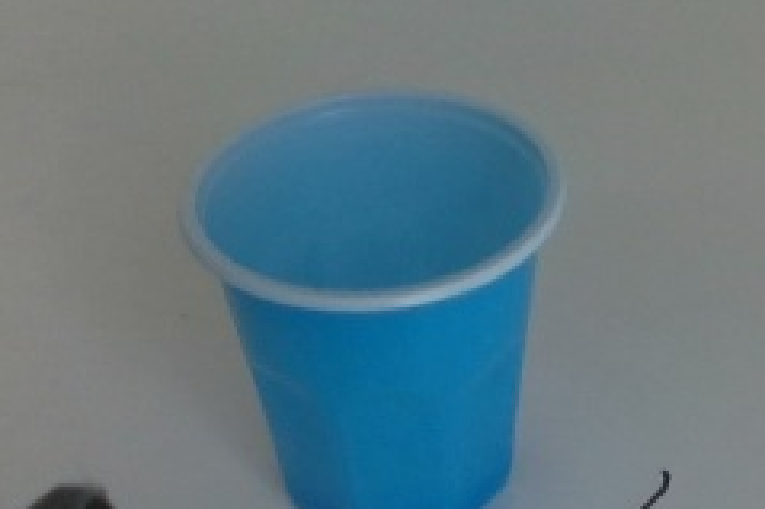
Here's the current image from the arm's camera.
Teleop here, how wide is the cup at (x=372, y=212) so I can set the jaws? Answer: Approximately 6.1 centimeters.
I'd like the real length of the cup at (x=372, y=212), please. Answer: Approximately 9.1 centimeters.
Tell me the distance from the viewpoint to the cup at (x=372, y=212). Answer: Approximately 31.8 centimeters.
